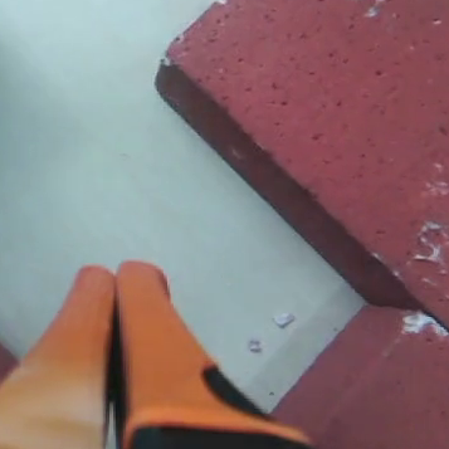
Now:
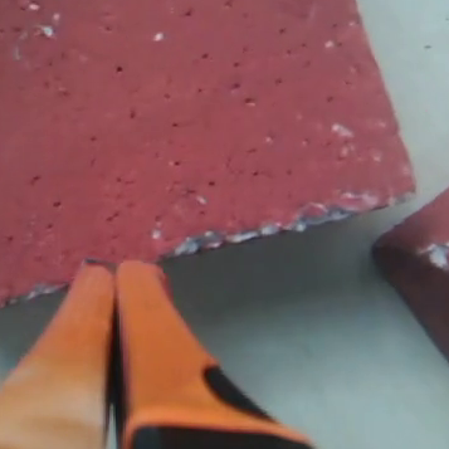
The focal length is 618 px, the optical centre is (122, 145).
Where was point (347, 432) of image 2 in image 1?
[156, 205]
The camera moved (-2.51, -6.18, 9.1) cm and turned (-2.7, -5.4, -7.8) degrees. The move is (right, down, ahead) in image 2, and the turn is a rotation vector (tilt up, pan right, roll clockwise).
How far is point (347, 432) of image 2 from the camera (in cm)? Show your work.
Match in image 1: (156, 205)
Lens distortion: small
Corrected for the turn = (156, 205) rotated by (2.7, 5.4, 7.8) degrees = (208, 184)
Shift in y = 184 - 432 = -248 px
Pixels from centre = 184 - 145 = 39 px
Depth = (focal length · move down - pixels from centre · move ahead) / shift = (618 · (-6.18) - 39 · 9.1) / (-248) = (-3819.24 - 354.9) / (-248) = -4174.14 / (-248) = 16.8 cm
